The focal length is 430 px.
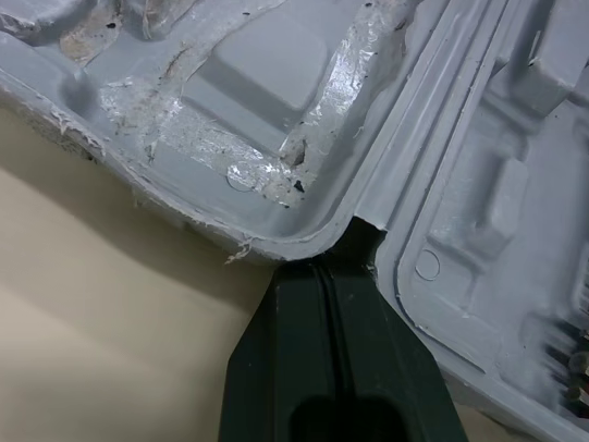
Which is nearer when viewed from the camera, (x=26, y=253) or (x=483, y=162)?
(x=26, y=253)

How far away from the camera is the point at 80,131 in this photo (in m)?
0.077

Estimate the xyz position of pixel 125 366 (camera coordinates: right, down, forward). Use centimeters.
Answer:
(-3.4, 2.9, 8.4)

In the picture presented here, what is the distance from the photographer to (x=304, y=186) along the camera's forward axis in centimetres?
10.5

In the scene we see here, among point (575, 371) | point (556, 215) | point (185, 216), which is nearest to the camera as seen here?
point (185, 216)

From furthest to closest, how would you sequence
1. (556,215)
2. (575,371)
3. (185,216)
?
(556,215), (575,371), (185,216)

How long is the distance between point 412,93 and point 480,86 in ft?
0.068

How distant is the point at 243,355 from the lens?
0.228 feet

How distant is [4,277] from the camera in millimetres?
83

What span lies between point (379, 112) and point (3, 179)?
0.084m

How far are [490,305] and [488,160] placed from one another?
0.131 feet

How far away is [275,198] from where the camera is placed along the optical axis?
0.102 meters

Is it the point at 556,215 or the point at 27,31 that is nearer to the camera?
the point at 27,31

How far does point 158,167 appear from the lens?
9.5 cm

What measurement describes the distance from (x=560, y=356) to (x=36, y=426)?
0.120 m

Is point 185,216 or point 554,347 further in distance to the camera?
point 554,347

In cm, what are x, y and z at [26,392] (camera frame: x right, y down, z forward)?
(-5.0, 3.2, 7.8)

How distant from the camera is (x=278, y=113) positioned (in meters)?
0.106

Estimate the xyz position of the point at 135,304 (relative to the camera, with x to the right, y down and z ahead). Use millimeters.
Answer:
(-33, 17, 88)

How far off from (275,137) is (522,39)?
87 mm

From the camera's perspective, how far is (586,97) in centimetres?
14.3

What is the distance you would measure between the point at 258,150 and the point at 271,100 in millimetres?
13

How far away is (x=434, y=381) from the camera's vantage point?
0.063 meters
